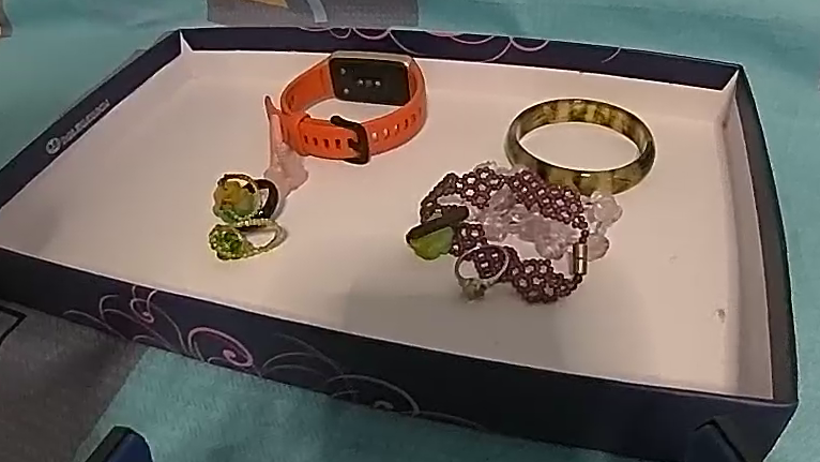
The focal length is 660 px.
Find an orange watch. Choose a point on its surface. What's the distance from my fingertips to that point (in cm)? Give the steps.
Where the fingertips would meet: pixel (421, 429), depth ≈ 12.9 cm
Orange watch: pixel (385, 79), depth ≈ 30.0 cm
Forward = object depth - fingertip depth = 30.0 - 12.9 = 17.1 cm
Right of the fingertips ≈ -1.5 cm
Down from the fingertips ≈ -11.5 cm
Straight-line distance = sqrt(forward^2 + right^2 + down^2) = sqrt(17.1^2 + (-1.5)^2 + (-11.5)^2) = 20.7 cm
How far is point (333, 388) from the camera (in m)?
0.181
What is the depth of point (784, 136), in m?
0.269
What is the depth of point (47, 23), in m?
0.501
